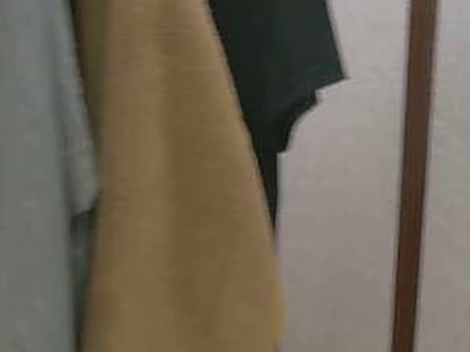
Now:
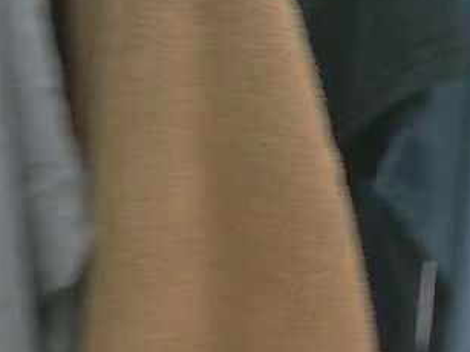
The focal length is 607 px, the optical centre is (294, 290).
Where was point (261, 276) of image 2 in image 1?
[201, 202]
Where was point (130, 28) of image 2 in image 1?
[124, 59]
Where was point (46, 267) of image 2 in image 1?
[77, 194]
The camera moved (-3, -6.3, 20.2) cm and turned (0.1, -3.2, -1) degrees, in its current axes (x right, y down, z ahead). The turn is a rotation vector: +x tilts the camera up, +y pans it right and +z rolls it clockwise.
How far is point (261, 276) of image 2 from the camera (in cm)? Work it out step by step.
Same point in image 1: (201, 202)
Lens distortion: small
Corrected for the turn = (201, 202) rotated by (-0.1, 3.2, 1) degrees = (237, 202)
Shift in y = 202 - 276 = -74 px
Pixels from centre = 202 - 290 = -88 px
Depth = (focal length × move down - pixels from centre × move ahead) / shift = (607 × (-6.3) - (-88) × 20.2) / (-74) = (-3824.1 - (-1777.6)) / (-74) = -2046.5 / (-74) = 27.7 cm
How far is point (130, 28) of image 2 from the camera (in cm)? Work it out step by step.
Same point in image 1: (124, 59)
Lens distortion: small
Corrected for the turn = (124, 59) rotated by (-0.1, 3.2, 1) degrees = (164, 61)
Shift in x = 164 - 130 = 34 px
Pixels from centre = 164 - 294 = -130 px
Depth = (focal length × move right - pixels from centre × move ahead) / shift = (607 × (-3) - (-130) × 20.2) / 34 = (-1821 - (-2626)) / 34 = 805 / 34 = 23.7 cm
